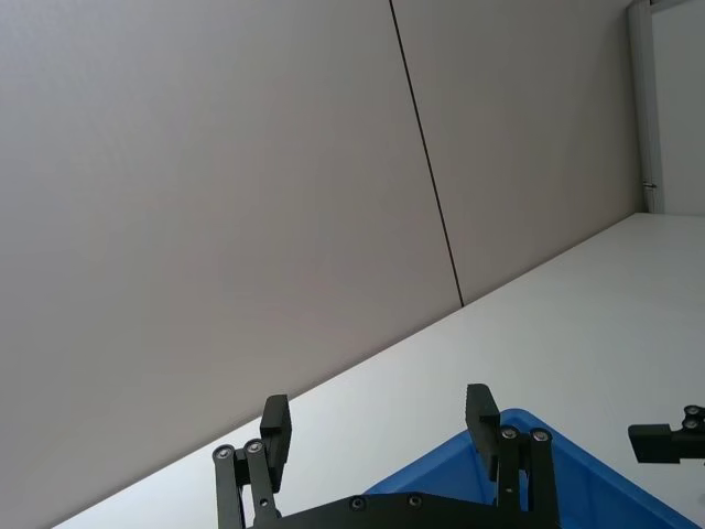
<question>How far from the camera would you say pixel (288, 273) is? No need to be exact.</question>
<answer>Its depth is about 536 millimeters.</answer>
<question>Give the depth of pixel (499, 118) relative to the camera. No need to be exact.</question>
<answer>About 639 millimeters from the camera.</answer>
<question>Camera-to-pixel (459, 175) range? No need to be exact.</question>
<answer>It's roughly 627 millimeters from the lens.</answer>
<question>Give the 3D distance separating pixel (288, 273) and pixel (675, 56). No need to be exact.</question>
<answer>I'd say 658 millimeters.</answer>
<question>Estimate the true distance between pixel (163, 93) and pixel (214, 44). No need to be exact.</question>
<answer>The distance is about 76 millimeters.</answer>
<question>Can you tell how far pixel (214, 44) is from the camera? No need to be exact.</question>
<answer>The camera is 460 millimeters from pixel (214, 44).</answer>
